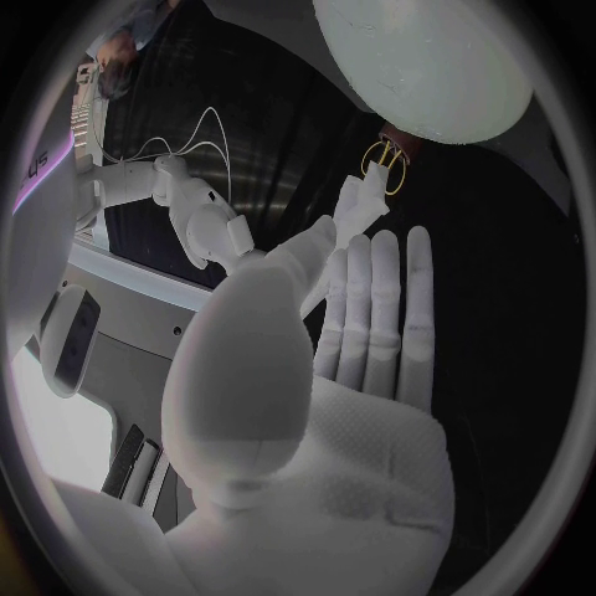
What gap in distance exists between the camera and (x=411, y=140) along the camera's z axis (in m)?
0.225

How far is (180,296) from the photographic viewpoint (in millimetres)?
1298

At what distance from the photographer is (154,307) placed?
3.619ft

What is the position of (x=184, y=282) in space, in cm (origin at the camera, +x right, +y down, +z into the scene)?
(-106.8, -12.8, 136.1)

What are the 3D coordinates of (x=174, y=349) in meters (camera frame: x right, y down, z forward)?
(-0.955, 0.307, 1.068)

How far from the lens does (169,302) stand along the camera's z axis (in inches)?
47.59

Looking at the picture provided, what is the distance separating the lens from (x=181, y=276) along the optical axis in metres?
1.340

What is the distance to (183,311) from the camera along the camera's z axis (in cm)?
125.0

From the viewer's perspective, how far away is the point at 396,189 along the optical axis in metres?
0.313

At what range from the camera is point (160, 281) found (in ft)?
4.057

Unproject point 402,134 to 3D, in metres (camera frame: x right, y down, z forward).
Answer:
(0.194, -0.247, 0.223)

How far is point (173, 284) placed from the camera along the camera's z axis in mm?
1295
